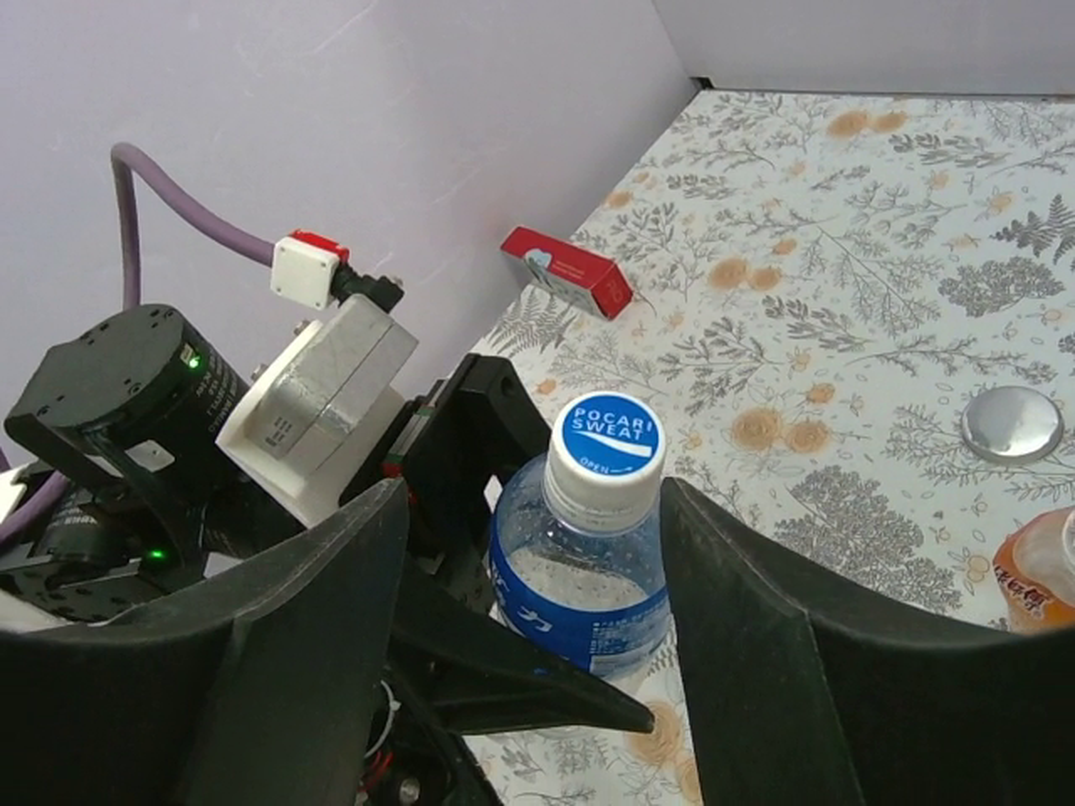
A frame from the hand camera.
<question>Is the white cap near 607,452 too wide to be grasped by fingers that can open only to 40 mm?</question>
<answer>no</answer>
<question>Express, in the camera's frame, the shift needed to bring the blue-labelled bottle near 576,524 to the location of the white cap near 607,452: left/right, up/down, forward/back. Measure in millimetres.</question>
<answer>7 mm right; 20 mm up; 12 mm back</answer>
